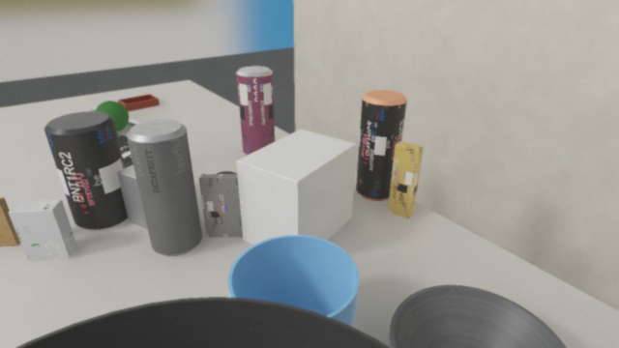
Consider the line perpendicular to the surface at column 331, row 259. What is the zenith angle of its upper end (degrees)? Approx. 89°
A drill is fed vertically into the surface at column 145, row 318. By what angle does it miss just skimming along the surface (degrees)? Approx. 0°
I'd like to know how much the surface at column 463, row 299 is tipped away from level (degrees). Approx. 51°
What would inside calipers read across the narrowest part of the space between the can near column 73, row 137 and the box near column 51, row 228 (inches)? Approx. 1.1 inches
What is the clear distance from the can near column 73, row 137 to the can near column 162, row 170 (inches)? Approx. 2.2 inches
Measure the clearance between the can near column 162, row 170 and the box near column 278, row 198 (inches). Approx. 1.7 inches
